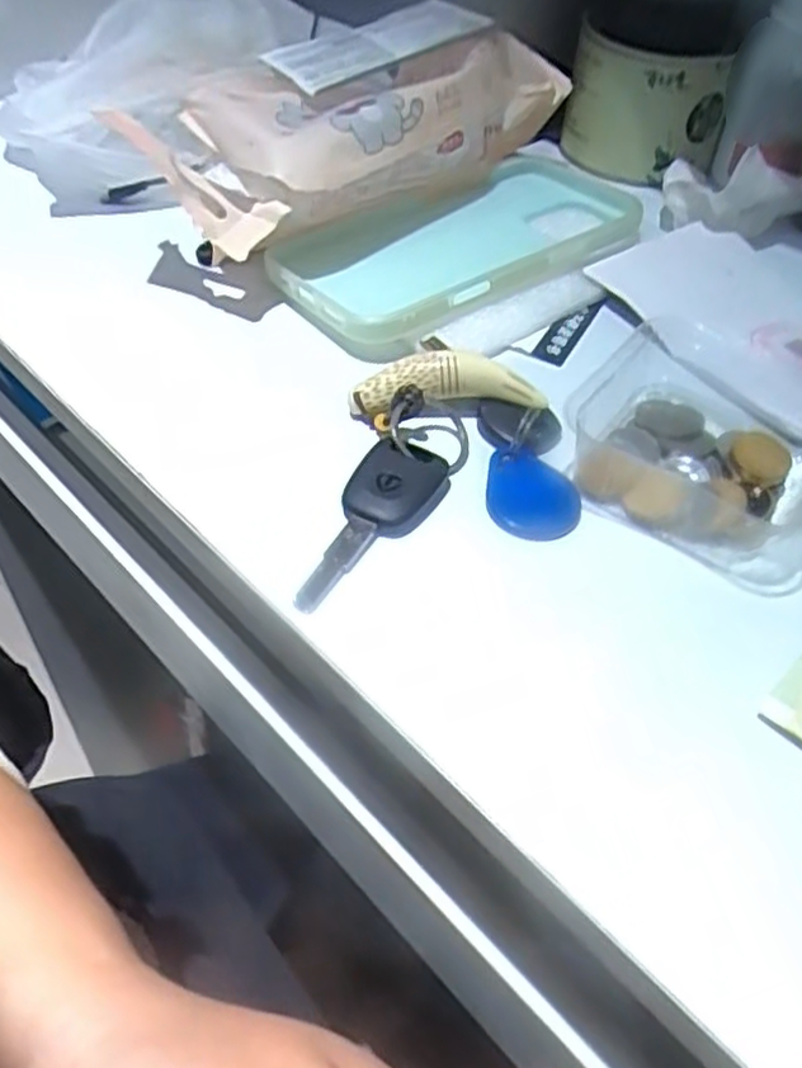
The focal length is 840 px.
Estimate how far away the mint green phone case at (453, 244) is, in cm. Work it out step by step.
Edges: (302, 316), (631, 194)
Real span: about 15.5 cm
Apparent span = sqrt((631 - 302)^2 + (316 - 194)^2) = 351 px
Distance from the camera = focal length * real span / apparent span = 840 * 15.5 / 351 = 37.1 cm
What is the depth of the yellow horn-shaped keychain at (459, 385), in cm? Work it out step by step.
Edges: (350, 410), (546, 399)
Real span: about 7.0 cm
Apparent span = sqrt((546 - 350)^2 + (410 - 399)^2) = 196 px
Distance from the camera = focal length * real span / apparent span = 840 * 7.0 / 196 = 30.0 cm
